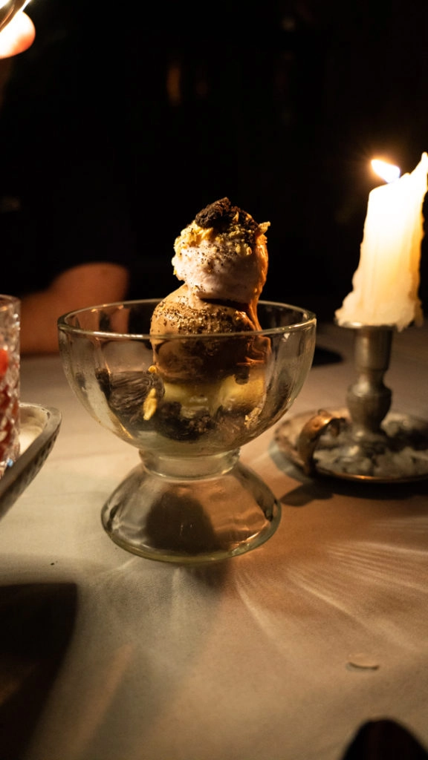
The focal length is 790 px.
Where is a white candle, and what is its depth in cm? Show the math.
Pixel: (389, 256)
Endpoints: (374, 324), (424, 153)
Size in the image = √((424 - 374)² + (324 - 153)²) = 178 px
Real size ≈ 8.5 cm
Depth = focal length × real size / size in the image = 790 × 8.5 / 178 = 37.7 cm
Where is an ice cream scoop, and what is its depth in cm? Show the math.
Pixel: (213, 296)
Endpoints: (195, 381), (233, 207)
Size in the image = √((233 - 195)² + (381 - 207)²) = 178 px
Real size ≈ 7.2 cm
Depth = focal length × real size / size in the image = 790 × 7.2 / 178 = 32.0 cm
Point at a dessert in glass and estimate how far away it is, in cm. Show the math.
Pixel: (192, 392)
Endpoints: (172, 560), (217, 201)
Size in the image = √((217 - 172)² + (560 - 201)²) = 362 px
Real size ≈ 14.6 cm
Depth = focal length × real size / size in the image = 790 × 14.6 / 362 = 31.9 cm
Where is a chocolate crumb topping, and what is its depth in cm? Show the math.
Pixel: (224, 217)
Endpoints: (196, 214), (256, 223)
Size in the image = √((256 - 196)² + (223 - 214)²) = 61 px
Real size ≈ 2.5 cm
Depth = focal length × real size / size in the image = 790 × 2.5 / 61 = 32.4 cm
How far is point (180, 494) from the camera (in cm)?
32.8
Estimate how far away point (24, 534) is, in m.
0.33
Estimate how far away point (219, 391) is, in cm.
31.0
